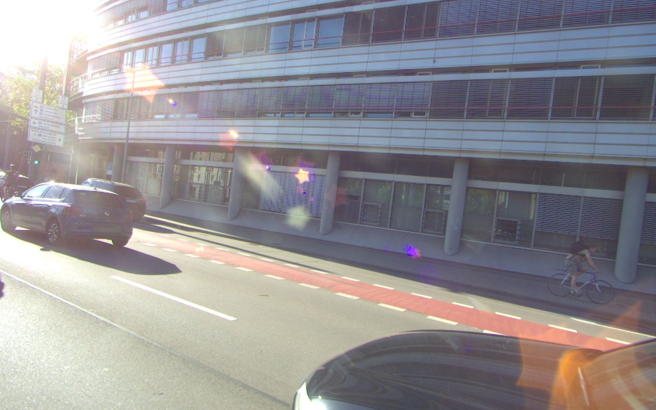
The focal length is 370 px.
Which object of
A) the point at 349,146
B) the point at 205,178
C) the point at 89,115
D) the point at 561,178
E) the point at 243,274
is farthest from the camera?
the point at 89,115

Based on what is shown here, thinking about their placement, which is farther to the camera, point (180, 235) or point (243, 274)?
point (180, 235)

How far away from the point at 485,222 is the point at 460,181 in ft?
6.80

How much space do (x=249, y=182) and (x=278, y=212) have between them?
2960 mm

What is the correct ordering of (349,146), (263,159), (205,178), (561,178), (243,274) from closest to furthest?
(243,274) → (561,178) → (349,146) → (263,159) → (205,178)

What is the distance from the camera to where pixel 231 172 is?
22.1 m

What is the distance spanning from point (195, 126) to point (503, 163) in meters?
16.6

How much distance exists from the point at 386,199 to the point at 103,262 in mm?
12409

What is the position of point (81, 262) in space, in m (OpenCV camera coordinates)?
(-4.90, 1.11, 7.41)

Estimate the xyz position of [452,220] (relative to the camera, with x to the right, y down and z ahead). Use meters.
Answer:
(5.19, 0.60, 15.02)

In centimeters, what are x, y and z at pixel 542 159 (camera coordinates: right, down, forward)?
(799, -161, 1342)

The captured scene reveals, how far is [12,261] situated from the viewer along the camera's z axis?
22.0ft

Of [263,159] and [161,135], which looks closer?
[263,159]

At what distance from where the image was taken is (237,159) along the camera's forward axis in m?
20.5

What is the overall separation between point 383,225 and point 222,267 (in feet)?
31.7

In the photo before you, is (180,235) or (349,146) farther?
(349,146)

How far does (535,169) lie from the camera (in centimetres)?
1453

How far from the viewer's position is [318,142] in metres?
17.6

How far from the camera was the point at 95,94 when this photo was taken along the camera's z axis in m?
28.4

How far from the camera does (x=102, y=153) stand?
115 feet

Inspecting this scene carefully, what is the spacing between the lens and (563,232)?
13769mm

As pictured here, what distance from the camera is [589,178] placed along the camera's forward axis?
13.7 metres

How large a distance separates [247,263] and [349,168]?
360 inches
